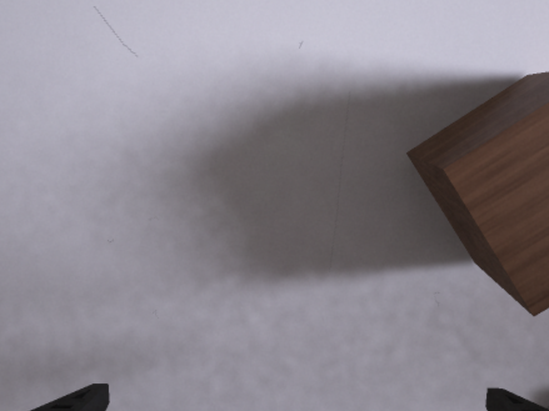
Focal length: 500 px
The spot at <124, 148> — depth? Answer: The depth of the spot at <124, 148> is 0.18 m.
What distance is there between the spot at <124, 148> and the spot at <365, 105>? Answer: The estimated distance from the spot at <365, 105> to the spot at <124, 148> is 0.08 m.
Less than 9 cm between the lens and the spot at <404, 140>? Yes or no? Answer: No.
